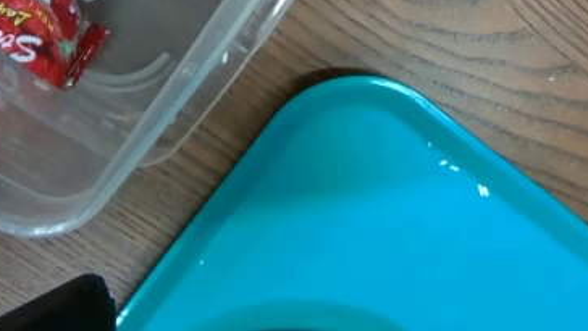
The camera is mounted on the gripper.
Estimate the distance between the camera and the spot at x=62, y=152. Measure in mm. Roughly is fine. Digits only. 248
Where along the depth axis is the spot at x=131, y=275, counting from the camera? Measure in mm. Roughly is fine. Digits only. 266
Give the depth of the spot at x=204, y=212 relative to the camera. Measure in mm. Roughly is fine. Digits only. 253
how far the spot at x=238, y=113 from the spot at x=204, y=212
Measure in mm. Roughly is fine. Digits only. 48
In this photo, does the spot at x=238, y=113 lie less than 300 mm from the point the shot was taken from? Yes
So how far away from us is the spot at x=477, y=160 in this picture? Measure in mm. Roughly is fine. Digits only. 244
